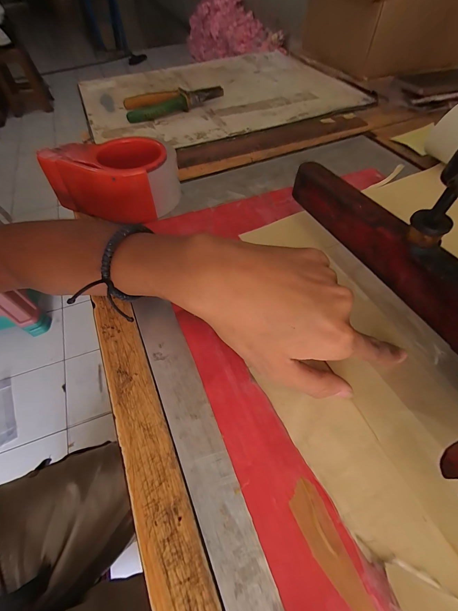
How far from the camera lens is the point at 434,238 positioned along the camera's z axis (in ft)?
0.58

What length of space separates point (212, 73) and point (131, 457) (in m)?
0.78

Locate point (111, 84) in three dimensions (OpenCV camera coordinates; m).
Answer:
(-0.248, -0.467, 0.551)

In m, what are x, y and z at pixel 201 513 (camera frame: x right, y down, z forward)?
(-0.017, 0.123, 0.155)

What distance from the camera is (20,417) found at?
1010 mm

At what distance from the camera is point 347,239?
0.751 ft

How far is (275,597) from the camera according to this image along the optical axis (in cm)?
13.6

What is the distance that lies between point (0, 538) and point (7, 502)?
4.3 cm

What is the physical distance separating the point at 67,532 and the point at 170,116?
0.66m

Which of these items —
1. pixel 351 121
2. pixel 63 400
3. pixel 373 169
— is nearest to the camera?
pixel 373 169

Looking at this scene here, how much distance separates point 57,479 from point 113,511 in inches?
4.02

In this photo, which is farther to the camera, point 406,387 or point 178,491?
point 406,387

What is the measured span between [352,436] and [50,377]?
1267mm

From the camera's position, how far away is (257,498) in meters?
0.16

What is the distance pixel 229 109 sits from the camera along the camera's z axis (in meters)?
0.49

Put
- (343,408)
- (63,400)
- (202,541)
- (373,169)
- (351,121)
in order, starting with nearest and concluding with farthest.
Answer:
(202,541), (343,408), (373,169), (351,121), (63,400)

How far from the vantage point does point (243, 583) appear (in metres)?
0.14

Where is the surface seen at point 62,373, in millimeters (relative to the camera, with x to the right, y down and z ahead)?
(-715, 292, 1101)

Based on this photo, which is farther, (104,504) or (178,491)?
(104,504)

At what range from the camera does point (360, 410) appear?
7.29 inches

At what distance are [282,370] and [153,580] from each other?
135 mm

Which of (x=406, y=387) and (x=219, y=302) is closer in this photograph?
(x=219, y=302)

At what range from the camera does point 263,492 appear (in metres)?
0.16
